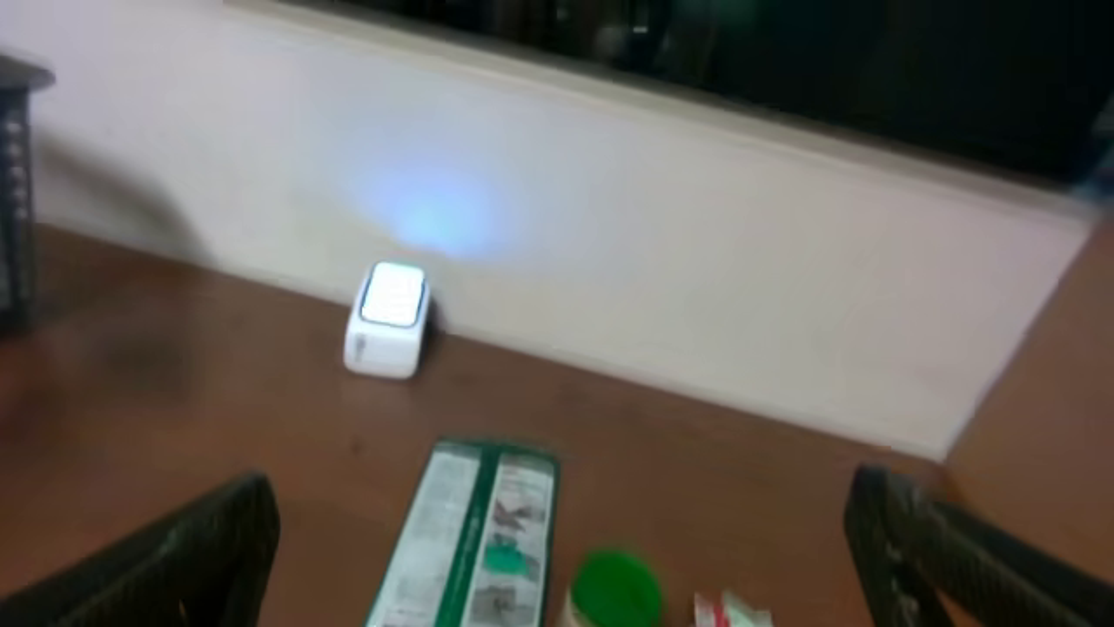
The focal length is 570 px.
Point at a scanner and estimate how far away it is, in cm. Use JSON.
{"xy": [390, 321], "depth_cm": 69.0}
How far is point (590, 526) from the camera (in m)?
0.564
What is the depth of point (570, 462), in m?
0.641
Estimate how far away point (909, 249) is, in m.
0.689
